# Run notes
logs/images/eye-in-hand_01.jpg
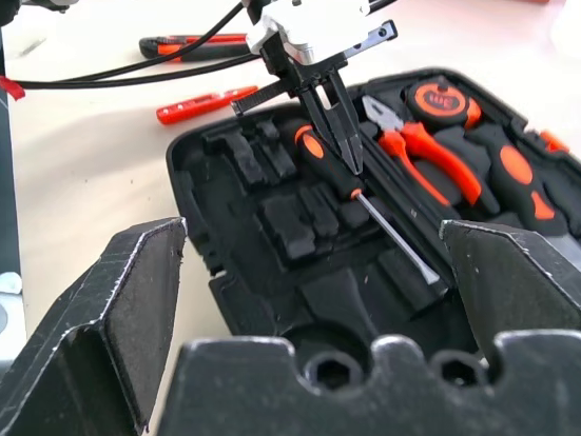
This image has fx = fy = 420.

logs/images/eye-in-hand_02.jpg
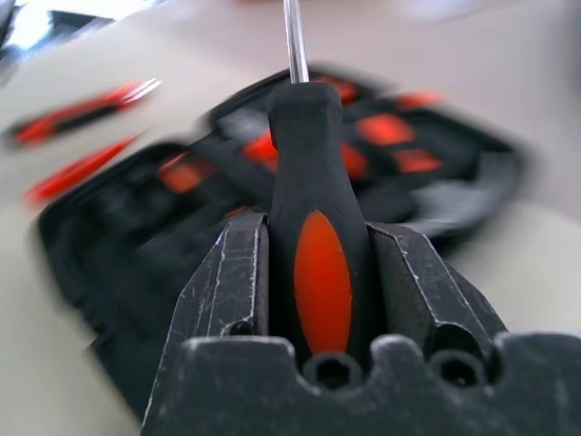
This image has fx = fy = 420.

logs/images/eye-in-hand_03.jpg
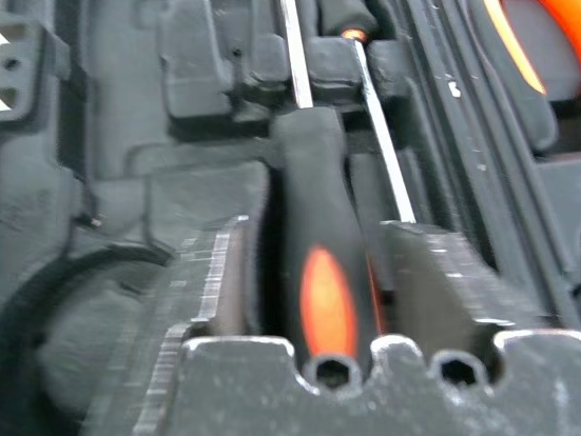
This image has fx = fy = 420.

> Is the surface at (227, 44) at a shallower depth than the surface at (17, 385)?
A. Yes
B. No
B
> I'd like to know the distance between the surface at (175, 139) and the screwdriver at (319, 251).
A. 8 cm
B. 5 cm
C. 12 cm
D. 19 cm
A
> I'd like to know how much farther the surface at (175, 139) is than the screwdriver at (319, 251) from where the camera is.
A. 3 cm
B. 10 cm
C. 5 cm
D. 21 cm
C
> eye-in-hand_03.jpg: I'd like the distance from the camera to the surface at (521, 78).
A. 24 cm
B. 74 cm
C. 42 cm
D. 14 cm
D
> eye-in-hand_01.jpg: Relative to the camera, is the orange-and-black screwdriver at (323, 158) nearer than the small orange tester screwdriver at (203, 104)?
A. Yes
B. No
A
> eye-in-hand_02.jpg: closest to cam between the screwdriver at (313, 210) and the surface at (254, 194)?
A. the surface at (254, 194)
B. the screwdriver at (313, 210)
B
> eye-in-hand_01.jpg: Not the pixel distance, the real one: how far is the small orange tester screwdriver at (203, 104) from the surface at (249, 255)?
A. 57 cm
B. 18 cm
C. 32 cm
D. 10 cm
B
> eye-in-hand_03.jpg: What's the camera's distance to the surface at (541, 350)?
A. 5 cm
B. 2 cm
A
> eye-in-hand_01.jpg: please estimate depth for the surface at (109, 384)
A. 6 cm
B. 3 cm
A
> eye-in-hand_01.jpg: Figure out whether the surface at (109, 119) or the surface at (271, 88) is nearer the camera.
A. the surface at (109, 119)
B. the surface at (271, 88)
B
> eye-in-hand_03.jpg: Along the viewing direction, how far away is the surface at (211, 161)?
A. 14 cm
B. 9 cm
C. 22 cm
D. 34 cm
A
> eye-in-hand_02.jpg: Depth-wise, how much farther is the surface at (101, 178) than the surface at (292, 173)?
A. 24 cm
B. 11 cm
A
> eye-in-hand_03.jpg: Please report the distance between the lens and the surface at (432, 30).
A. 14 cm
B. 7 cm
A
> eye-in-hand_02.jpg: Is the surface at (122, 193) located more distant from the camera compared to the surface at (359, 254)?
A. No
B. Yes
B
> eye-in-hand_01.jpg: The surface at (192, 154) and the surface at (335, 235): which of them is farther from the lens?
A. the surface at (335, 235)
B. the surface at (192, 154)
B
